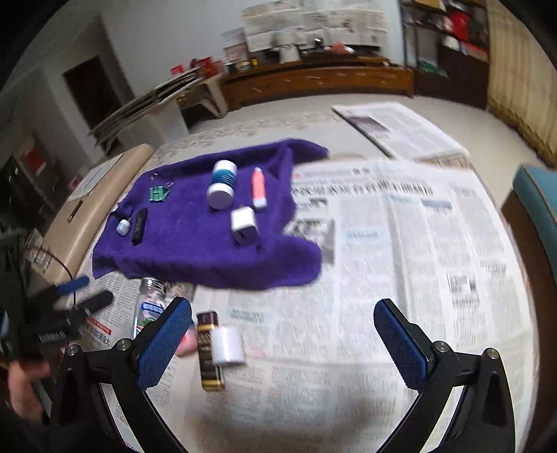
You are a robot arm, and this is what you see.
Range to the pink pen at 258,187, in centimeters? 28.1 cm or so.
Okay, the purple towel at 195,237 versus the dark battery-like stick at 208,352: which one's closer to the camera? The nearer one is the dark battery-like stick.
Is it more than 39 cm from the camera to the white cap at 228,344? No
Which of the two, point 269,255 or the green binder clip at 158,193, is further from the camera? That's the green binder clip at 158,193.
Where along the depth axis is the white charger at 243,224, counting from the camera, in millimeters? Looks like 224 mm.
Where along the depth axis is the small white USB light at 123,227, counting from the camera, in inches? 12.0 in or so.
